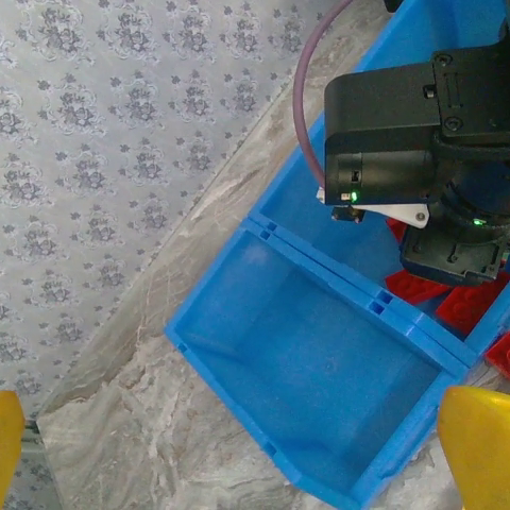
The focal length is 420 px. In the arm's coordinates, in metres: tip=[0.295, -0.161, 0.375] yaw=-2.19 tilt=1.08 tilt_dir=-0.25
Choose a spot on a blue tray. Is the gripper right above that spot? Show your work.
Blue tray: pixel (334, 371)
Spot straight below the gripper: (465, 472)
Gap right in the picture ≈ -0.099 m
Gap up in the picture ≈ 0.098 m
Picture right, in the arm's axes = (cos(yaw), sin(yaw)) = (cos(-2.19), sin(-2.19)) = (-0.580, -0.814)
Picture up, in the arm's axes = (-sin(yaw), cos(yaw)) = (0.814, -0.580)
Move = gap right × picture right + gap up × picture up = -0.099 × (-0.580, -0.814) + 0.098 × (0.814, -0.580) = (0.137, 0.024) m
New position = tip + move = (0.295, -0.161) + (0.137, 0.024) = (0.432, -0.137) m
Distance to move = √(0.137² + 0.024²) = 0.139 m
Lined up (within 0.02 m)? 0.139 ≥ 0.02, so no
